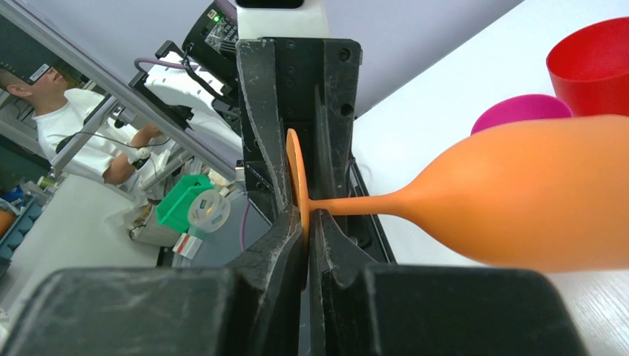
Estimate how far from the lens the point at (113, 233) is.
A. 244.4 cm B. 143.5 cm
A
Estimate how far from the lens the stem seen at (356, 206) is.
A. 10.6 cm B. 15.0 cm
B
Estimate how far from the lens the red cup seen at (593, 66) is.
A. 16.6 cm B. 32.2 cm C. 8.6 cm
B
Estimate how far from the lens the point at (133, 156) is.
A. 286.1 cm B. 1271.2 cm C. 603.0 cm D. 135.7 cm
D
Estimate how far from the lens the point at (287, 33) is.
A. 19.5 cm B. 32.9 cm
A
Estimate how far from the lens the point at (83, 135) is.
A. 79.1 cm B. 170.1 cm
A
